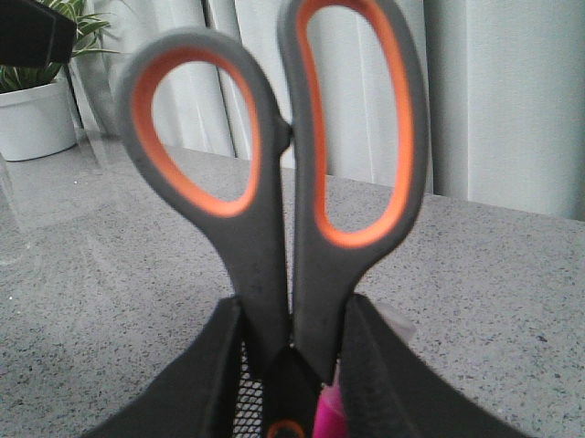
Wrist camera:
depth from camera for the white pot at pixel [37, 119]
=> about 857 millimetres
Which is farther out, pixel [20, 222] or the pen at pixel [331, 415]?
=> pixel [20, 222]
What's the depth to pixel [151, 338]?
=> about 322 millimetres
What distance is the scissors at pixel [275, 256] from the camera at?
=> about 99 millimetres
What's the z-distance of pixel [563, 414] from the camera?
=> about 226 millimetres
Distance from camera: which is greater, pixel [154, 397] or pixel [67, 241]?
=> pixel [67, 241]
